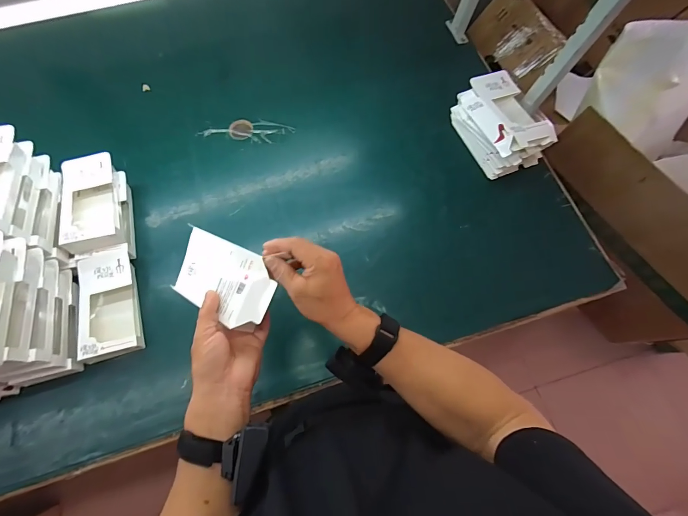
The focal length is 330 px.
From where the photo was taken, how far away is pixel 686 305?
2.739 ft

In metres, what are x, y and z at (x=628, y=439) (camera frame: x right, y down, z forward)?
(1.054, 0.671, 1.300)

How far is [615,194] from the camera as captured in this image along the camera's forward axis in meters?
0.825

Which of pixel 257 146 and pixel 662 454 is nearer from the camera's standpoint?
pixel 257 146

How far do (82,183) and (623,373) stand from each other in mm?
1803

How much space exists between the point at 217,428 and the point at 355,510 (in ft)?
0.577

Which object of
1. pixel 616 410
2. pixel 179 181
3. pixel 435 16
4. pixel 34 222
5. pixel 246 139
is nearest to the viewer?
pixel 34 222

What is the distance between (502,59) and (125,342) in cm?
124.0

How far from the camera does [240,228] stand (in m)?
0.702

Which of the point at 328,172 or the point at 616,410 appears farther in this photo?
the point at 616,410

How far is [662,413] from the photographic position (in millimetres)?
1355

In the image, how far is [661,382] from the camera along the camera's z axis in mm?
1328

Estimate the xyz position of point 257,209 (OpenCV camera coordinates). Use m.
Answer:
(-0.191, -0.108, 0.706)

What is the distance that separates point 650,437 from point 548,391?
0.403m

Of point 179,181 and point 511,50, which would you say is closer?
point 179,181

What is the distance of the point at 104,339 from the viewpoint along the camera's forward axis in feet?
1.877

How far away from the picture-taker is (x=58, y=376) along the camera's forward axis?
1.842 feet

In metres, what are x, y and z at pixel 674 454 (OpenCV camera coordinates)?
(1.260, 0.750, 1.347)

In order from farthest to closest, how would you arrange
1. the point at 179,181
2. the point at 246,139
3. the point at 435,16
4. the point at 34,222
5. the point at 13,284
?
the point at 435,16 > the point at 246,139 > the point at 179,181 > the point at 34,222 > the point at 13,284

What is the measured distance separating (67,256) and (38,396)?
0.253 meters

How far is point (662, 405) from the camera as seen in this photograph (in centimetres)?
132.9

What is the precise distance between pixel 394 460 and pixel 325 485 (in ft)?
0.220

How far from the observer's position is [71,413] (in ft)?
1.843
